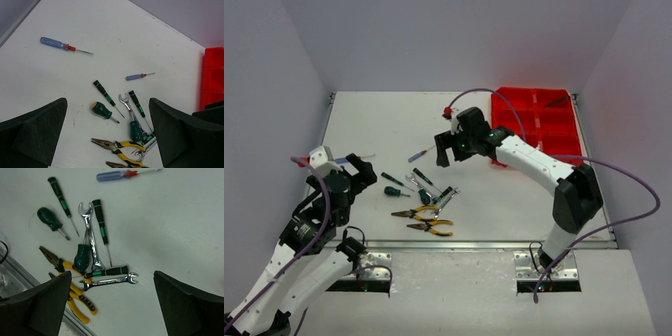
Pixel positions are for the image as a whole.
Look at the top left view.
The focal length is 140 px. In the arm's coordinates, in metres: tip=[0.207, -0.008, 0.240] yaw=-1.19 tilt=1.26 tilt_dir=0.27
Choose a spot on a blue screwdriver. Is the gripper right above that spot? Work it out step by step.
Blue screwdriver: pixel (56, 43)
Where the gripper would land: (79, 122)
Gap right in the picture ≈ -0.091 m
Gap up in the picture ≈ 0.227 m
Picture right, in the arm's axes = (cos(yaw), sin(yaw)) = (cos(-1.19), sin(-1.19)) = (0.372, -0.928)
Picture up, in the arm's axes = (-sin(yaw), cos(yaw)) = (0.928, 0.372)
Move = gap right × picture right + gap up × picture up = -0.091 × (0.372, -0.928) + 0.227 × (0.928, 0.372) = (0.177, 0.169) m
Goal = tip + move = (0.207, -0.008) + (0.177, 0.169) = (0.384, 0.161) m
Distance to move = √(0.177² + 0.169²) = 0.245 m
Lined up (within 0.02 m)? 0.245 ≥ 0.02, so no
